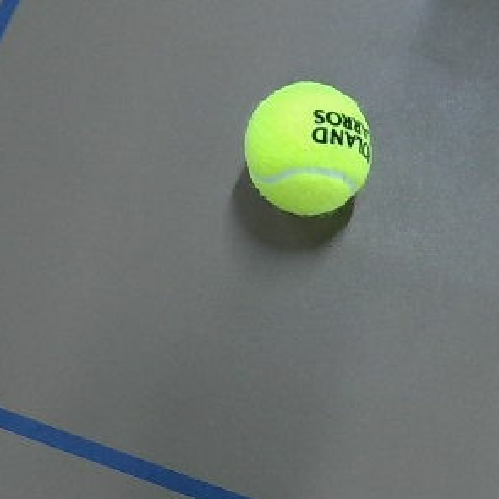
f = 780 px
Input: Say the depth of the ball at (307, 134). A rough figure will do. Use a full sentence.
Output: The camera is separated from the ball at (307, 134) by 387 millimeters.
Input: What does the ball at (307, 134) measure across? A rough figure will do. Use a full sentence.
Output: The real width of the ball at (307, 134) is roughly 65 millimeters.
